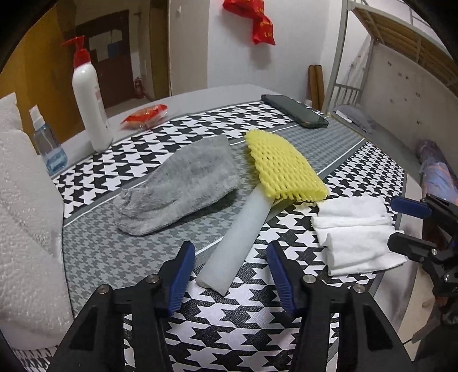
<question>To make the dark phone's bounding box enclose the grey sock at 179,187 as well, do you extend it on the left or right side?</question>
<answer>left</answer>
<question>Taking error as where the robot ended minus where it should be, in image x increasing rightward: if it should be at the grey sock at 179,187 but ended at the dark phone, is the error negative or positive?</question>
<answer>positive</answer>
<question>If depth keying removed only the more distant of the dark phone and the grey sock at 179,187, would the grey sock at 179,187 disappear from the picture?</question>
<answer>no</answer>
